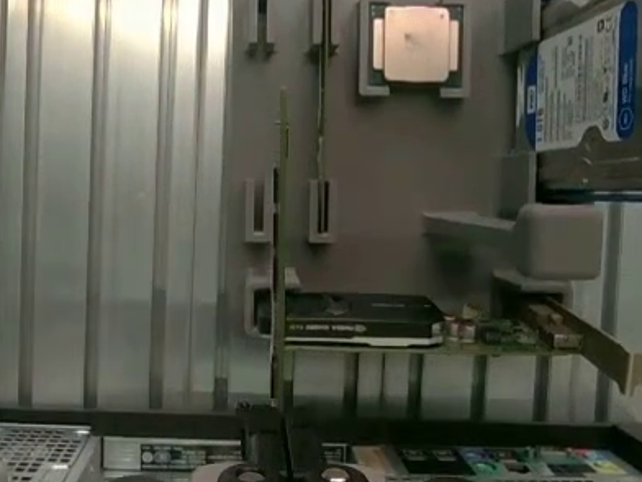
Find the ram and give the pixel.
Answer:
(279, 246)

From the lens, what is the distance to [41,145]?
36.7 cm

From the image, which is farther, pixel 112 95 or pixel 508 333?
pixel 112 95

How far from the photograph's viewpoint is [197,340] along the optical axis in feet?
1.274

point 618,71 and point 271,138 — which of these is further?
point 271,138

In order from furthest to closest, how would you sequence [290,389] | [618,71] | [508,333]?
[290,389] > [508,333] > [618,71]

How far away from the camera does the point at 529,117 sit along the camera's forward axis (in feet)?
1.223

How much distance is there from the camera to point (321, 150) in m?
0.374

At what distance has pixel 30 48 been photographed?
0.363 metres

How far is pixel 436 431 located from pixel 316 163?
0.176 m

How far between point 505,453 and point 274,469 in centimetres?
31.2

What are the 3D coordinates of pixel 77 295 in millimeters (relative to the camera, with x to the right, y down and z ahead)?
(-146, 33, 376)

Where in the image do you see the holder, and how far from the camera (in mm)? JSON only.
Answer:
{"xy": [385, 199], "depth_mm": 389}

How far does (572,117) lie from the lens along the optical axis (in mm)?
329

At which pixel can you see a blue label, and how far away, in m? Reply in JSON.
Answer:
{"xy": [600, 82], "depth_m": 0.305}

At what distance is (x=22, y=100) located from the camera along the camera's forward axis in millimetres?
364

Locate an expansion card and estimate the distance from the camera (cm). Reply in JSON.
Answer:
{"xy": [361, 318], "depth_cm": 32.1}

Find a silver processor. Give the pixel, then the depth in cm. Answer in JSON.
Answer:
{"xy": [415, 41], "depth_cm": 37.1}

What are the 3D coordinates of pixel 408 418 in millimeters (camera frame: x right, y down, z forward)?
(53, 110, 410)

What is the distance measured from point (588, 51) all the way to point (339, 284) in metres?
0.178

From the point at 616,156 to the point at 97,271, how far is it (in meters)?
0.281

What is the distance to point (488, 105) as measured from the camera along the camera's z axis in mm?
394
